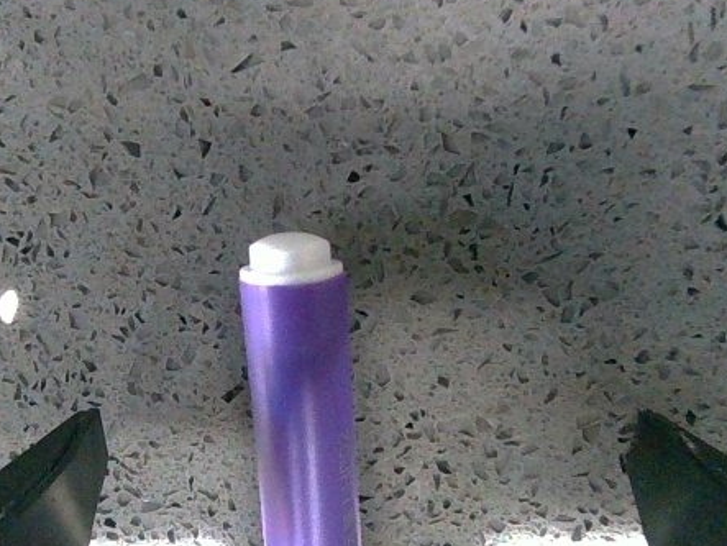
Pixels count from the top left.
Prompt: How far is the spot at [678, 458] from where the picture was taken, in cm?
Response: 10.1 cm.

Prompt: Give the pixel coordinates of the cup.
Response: I can't find the cup in this picture.

Prompt: Check whether the distance from the camera to the spot at [286, 477] is below 6 cm.
Response: Nope.

